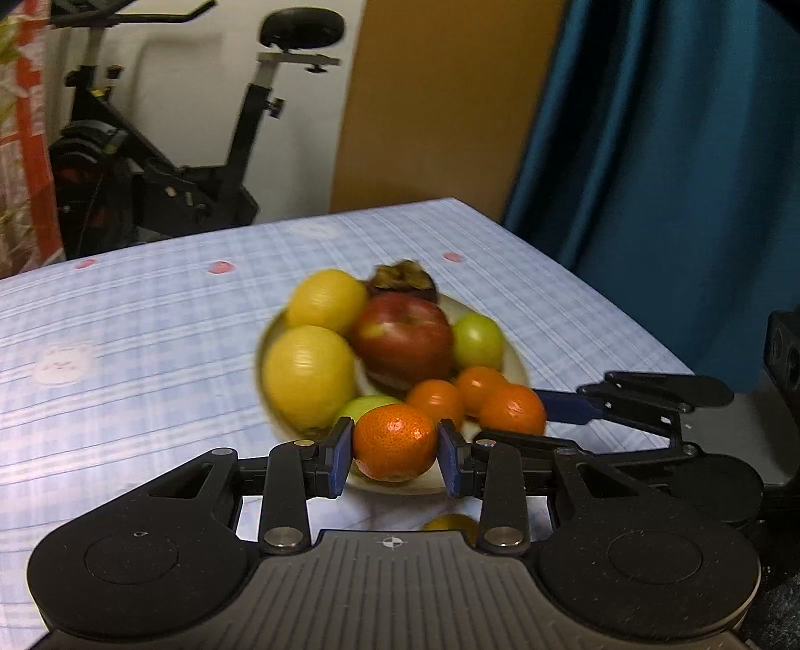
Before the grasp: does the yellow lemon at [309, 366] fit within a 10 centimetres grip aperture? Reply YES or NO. YES
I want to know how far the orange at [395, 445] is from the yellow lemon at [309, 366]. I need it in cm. About 8.2 centimetres
